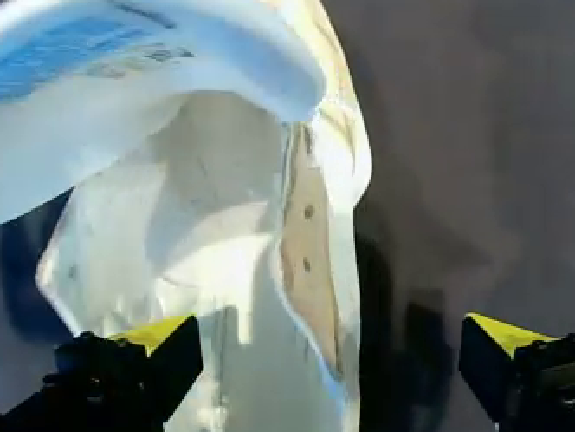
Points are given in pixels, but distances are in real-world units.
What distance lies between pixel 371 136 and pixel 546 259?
5.12 inches

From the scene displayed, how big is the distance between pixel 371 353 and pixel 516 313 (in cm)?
8.8

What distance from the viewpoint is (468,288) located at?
18.1 cm

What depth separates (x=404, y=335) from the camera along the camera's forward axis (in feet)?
0.601

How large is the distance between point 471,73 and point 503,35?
0.146 ft

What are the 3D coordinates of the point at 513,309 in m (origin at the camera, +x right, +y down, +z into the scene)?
(0.128, 0.057, 0.176)

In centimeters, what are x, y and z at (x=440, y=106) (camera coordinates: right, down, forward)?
(8.9, -6.3, 19.2)

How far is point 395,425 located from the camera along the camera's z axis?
0.179 meters

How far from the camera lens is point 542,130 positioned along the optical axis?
0.183 m

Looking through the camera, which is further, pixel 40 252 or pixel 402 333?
pixel 40 252

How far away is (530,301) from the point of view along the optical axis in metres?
0.175

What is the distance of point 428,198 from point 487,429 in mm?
149

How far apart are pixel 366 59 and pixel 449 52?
54 mm

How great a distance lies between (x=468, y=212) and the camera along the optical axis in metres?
0.185

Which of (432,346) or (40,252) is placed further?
(40,252)

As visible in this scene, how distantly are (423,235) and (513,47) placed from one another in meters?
0.143

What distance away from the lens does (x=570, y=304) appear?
17.1cm

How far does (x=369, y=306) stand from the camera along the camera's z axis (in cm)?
18.6

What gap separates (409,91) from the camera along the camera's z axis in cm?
19.5

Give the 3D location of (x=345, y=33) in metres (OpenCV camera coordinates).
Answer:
(0.034, -0.112, 0.202)
